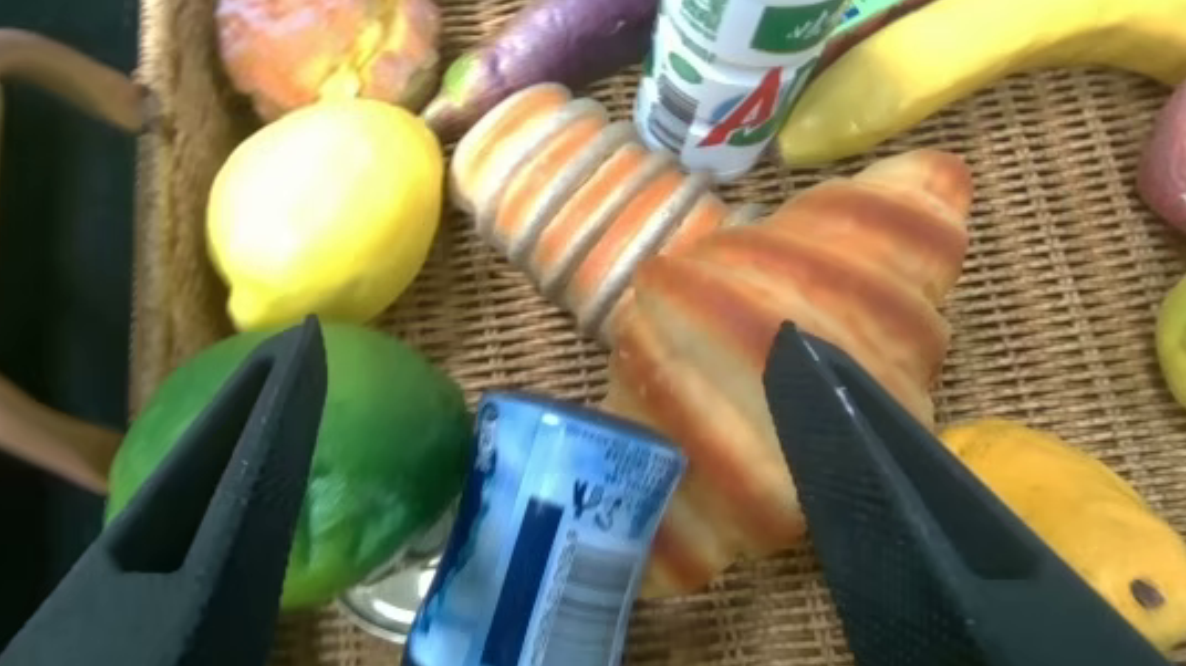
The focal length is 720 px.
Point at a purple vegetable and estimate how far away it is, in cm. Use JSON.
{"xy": [549, 58], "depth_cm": 25.1}
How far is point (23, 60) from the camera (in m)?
0.175
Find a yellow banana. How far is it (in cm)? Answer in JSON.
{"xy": [1027, 32], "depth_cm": 23.9}
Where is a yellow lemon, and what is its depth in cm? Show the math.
Location: (326, 211)
Opposite edges: (207, 221), (441, 203)
Apparent span = √((441 − 207)² + (221 − 203)²) = 235 px
Actual span ≈ 7.2 cm
Distance from the camera = focal length × actual span / apparent span = 720 × 7.2 / 235 = 22.1 cm
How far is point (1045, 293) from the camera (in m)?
0.247
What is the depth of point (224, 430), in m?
0.098
